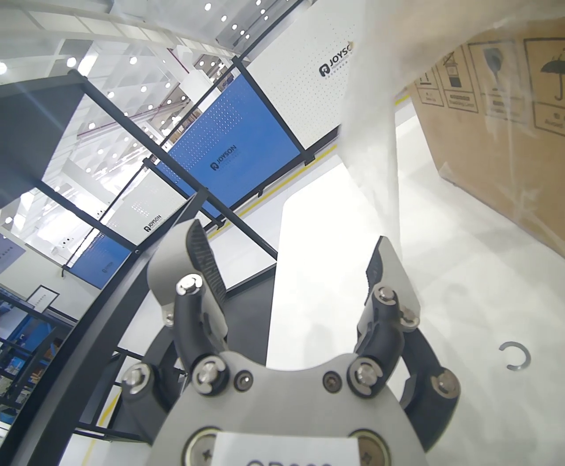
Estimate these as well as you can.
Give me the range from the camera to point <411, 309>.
about 83 millimeters
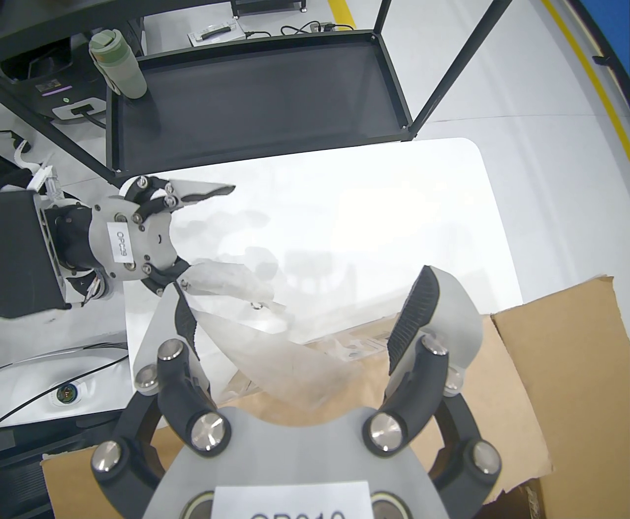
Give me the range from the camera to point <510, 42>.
about 1175 millimeters
